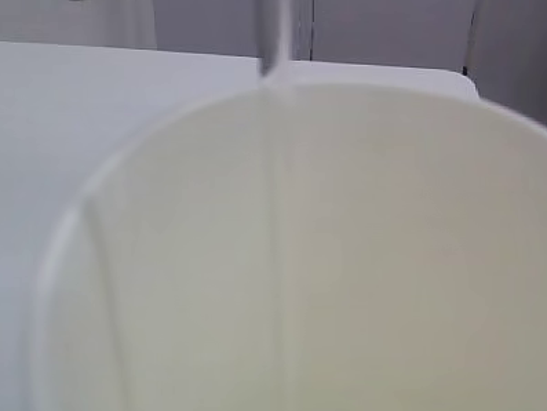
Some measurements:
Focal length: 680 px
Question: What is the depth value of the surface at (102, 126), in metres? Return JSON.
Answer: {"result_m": 0.49}

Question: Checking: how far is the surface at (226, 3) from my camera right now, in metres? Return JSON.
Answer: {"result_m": 1.56}

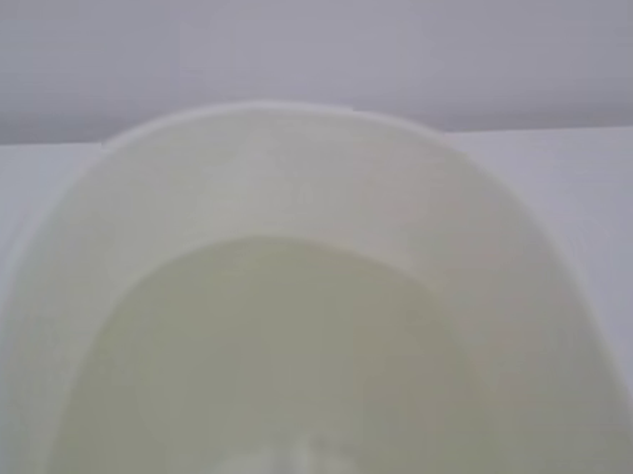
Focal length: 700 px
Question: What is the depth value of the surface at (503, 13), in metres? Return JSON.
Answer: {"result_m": 0.33}

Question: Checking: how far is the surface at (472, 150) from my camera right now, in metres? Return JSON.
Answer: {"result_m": 0.32}

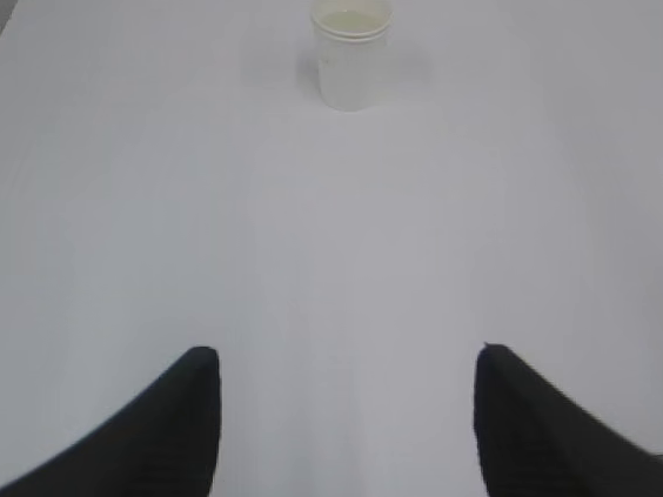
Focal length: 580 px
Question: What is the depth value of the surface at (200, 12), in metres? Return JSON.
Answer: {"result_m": 0.63}

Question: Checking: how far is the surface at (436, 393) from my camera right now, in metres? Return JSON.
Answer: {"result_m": 0.36}

